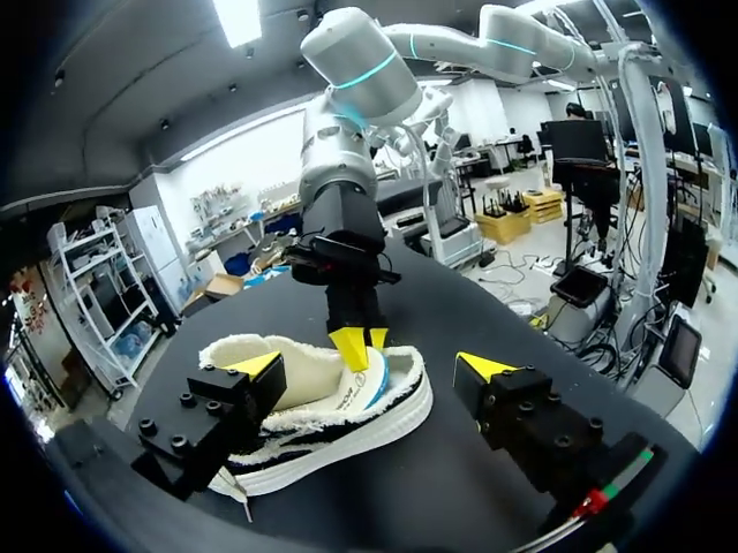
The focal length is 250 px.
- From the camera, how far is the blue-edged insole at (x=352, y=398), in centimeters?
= 18.6
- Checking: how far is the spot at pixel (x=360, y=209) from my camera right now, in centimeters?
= 24.0
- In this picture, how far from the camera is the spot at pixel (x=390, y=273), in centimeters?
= 26.3
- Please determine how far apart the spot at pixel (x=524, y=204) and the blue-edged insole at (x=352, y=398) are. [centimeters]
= 236.0
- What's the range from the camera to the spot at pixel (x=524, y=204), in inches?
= 75.0
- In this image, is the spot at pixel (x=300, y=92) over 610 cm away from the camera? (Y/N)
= N
